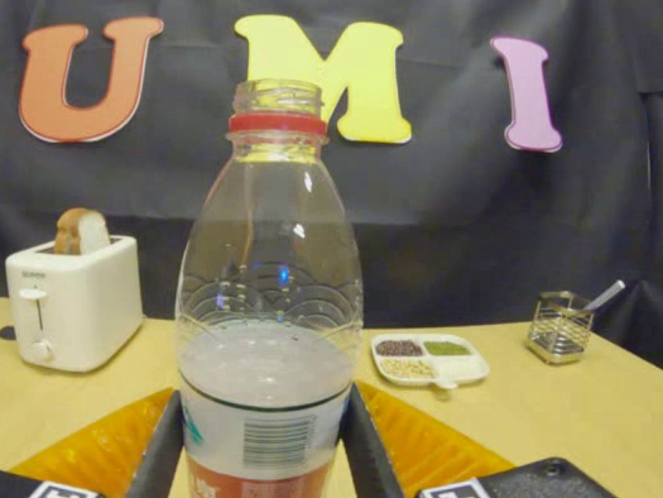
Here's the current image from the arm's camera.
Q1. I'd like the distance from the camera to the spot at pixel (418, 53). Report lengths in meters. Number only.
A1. 0.762

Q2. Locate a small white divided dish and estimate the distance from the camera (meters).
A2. (431, 358), 0.545 metres

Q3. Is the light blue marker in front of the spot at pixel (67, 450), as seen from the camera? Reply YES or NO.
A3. Can't see any light blue marker

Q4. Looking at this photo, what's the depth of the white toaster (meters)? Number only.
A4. 0.409

